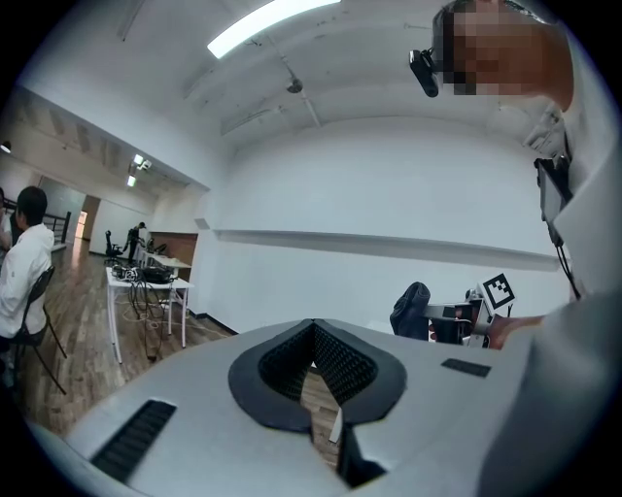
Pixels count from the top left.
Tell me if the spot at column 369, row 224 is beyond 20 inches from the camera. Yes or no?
Yes
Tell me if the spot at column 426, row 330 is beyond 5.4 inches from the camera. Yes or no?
Yes
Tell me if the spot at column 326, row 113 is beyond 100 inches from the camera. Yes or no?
No
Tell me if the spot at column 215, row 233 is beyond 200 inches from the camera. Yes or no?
No
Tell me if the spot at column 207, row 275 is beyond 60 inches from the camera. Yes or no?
Yes
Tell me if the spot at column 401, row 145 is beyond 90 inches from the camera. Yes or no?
No
